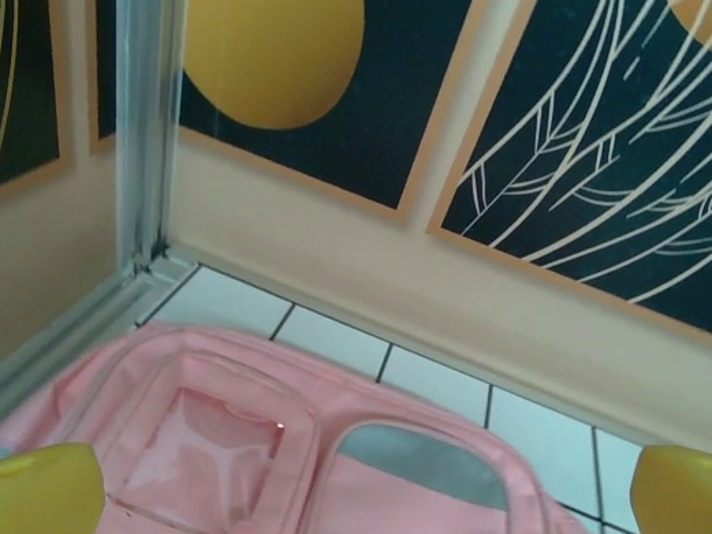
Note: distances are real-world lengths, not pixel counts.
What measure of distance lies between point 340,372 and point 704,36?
32.9cm

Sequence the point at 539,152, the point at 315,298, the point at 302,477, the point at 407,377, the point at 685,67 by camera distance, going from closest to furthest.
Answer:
the point at 302,477 → the point at 685,67 → the point at 539,152 → the point at 407,377 → the point at 315,298

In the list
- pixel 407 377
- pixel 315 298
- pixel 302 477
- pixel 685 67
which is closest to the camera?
pixel 302 477

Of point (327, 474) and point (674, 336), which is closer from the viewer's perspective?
point (327, 474)

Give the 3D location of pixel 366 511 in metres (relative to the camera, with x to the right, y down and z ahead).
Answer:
(0.006, 0.137, 0.301)

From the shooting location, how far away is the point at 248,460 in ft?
1.008

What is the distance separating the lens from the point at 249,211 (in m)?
0.522

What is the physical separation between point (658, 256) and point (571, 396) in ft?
0.534

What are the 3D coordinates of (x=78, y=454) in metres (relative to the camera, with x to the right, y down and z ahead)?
(-0.046, 0.031, 0.088)

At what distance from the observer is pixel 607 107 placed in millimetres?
391

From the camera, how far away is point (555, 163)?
42.2 cm

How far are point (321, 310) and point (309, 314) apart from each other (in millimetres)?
16

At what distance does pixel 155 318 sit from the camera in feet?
1.500

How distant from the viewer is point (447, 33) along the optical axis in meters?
0.396

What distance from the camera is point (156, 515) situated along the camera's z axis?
274mm

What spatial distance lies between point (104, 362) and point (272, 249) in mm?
237

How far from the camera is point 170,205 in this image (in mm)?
543

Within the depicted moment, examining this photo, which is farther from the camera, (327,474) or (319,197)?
(319,197)

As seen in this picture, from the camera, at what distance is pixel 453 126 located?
43.0 centimetres

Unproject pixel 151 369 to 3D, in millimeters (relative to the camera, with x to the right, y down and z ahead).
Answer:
(-122, 61, 321)

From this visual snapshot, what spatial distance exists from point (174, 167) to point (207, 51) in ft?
0.390

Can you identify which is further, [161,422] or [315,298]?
[315,298]

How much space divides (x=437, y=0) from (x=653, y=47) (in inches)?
5.95
